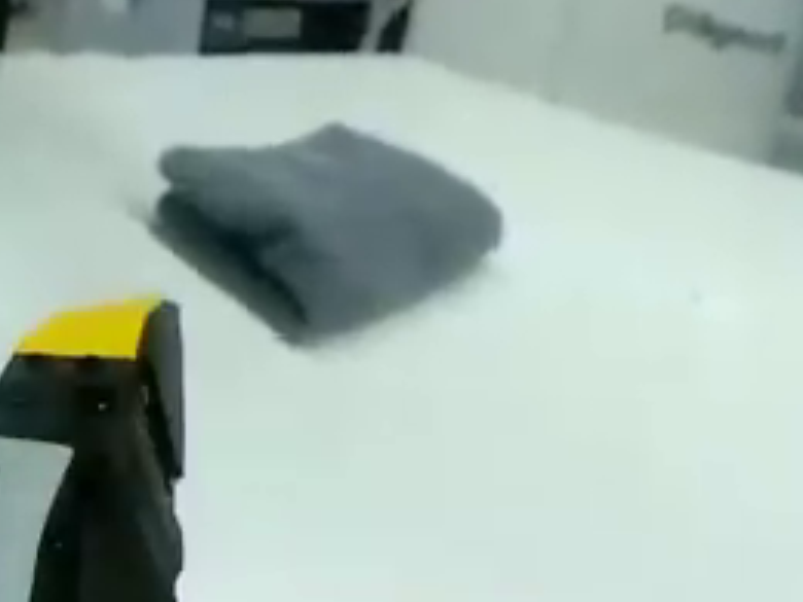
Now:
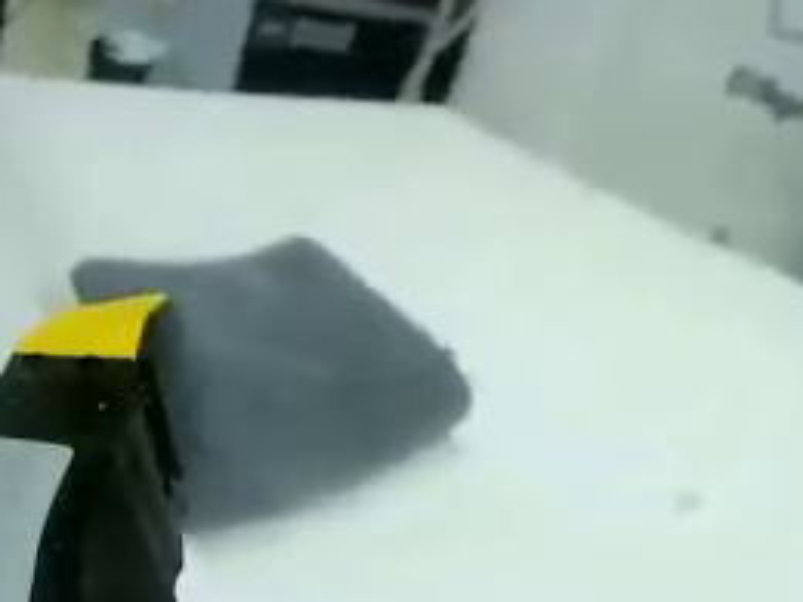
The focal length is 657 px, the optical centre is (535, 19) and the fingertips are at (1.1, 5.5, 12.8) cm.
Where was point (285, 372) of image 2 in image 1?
[341, 219]
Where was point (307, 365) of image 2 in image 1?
[358, 213]
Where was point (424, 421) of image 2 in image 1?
[466, 250]
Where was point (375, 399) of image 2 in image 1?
[421, 234]
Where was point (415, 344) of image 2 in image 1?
[452, 188]
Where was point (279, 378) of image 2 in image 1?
[336, 225]
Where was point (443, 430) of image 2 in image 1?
[483, 257]
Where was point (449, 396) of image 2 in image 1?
[486, 228]
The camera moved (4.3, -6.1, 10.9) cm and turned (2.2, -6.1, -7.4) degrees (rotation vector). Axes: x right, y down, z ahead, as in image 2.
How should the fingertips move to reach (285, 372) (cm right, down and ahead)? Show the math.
In image 1: (341, 219)
Lens distortion: too large to triangulate
Depth by eye ≈ 28.6 cm
Right of the camera ≈ -12.9 cm
Down from the camera ≈ 18.2 cm
Offset = (right, down, depth) − fingertips = (-12.9, 18.2, 28.6) − (1.1, 5.5, 12.8) = (-14.0, 12.7, 15.8) cm
If I closed now, would that point be between the fingertips? no
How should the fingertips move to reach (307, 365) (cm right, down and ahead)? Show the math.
In image 1: (358, 213)
Lens distortion: too large to triangulate
Depth by eye ≈ 29.8 cm
Right of the camera ≈ -12.1 cm
Down from the camera ≈ 18.4 cm
Offset = (right, down, depth) − fingertips = (-12.1, 18.4, 29.8) − (1.1, 5.5, 12.8) = (-13.2, 12.9, 17.0) cm
If I closed now, would that point be between the fingertips? no
